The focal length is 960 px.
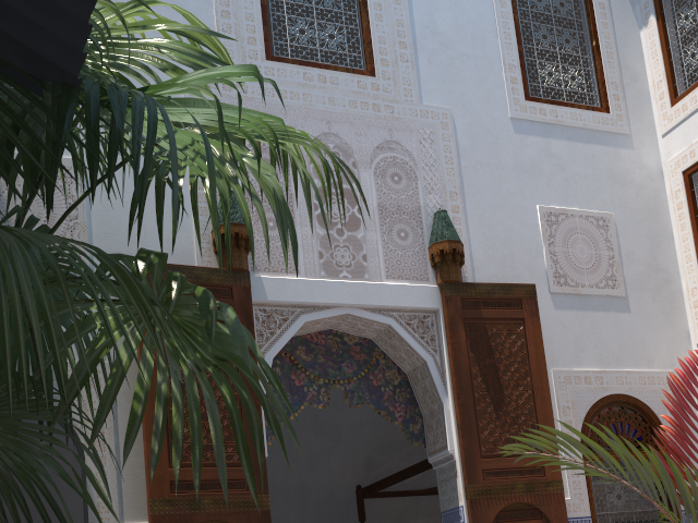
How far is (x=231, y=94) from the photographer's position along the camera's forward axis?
5333 mm

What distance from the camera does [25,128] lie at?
2.42 m

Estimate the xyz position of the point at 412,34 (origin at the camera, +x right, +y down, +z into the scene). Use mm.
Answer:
(383, -1299, 5953)

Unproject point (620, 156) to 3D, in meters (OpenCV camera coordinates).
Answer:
(1.73, -0.66, 6.24)

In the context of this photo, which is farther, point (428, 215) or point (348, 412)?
point (348, 412)

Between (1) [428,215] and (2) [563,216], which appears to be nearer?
(1) [428,215]

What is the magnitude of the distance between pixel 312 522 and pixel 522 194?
322cm

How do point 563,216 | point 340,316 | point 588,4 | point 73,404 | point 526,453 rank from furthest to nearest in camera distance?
1. point 588,4
2. point 563,216
3. point 340,316
4. point 526,453
5. point 73,404

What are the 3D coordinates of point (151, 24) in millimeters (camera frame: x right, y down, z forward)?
(-698, -821, 3710)

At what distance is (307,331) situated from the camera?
523 cm

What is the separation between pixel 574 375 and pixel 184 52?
294 centimetres

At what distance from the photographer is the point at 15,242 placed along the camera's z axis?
2.33 meters

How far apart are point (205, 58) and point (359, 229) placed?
186 centimetres

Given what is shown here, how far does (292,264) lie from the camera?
5.09m

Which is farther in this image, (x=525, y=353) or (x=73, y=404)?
(x=525, y=353)

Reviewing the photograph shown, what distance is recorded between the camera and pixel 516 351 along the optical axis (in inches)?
208

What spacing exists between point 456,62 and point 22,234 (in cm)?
403

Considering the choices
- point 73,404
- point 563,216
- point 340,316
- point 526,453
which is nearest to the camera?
point 73,404

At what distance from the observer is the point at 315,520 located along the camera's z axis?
24.4 feet

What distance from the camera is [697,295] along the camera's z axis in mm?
5904

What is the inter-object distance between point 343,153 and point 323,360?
1136mm

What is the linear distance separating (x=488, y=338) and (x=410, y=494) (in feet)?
8.91

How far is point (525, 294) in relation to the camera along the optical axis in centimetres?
542
